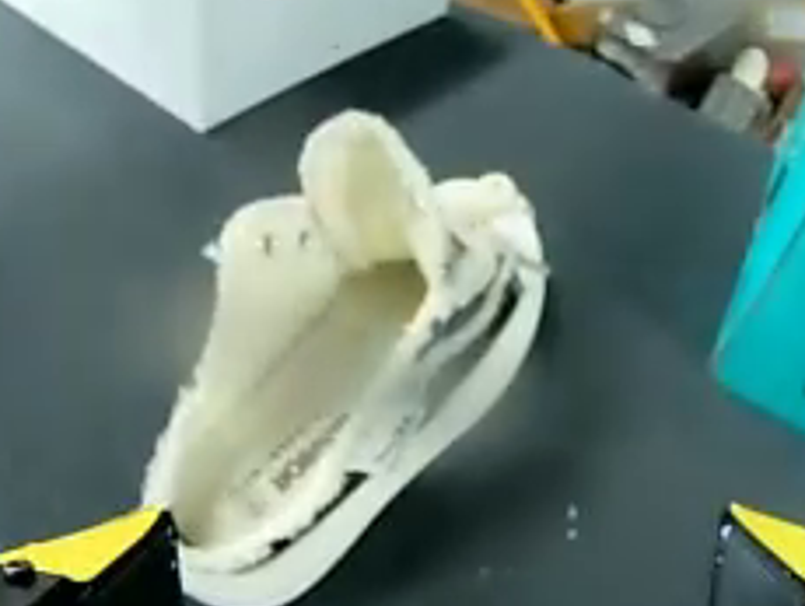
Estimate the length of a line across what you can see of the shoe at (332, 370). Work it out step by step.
Real size ≈ 12.4 cm
Endpoints: (208, 250), (430, 464)
Apparent size = √((430 − 208)² + (464 − 250)²) = 308 px
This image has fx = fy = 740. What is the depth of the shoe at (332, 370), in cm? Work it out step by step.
Depth = focal length × real size / apparent size = 740 × 12.4 / 308 = 29.8 cm
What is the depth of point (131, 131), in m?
0.476
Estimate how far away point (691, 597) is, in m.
0.304
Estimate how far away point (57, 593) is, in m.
0.071
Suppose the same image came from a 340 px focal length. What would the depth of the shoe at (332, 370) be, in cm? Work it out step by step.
Depth = focal length × real size / apparent size = 340 × 12.4 / 308 = 13.7 cm
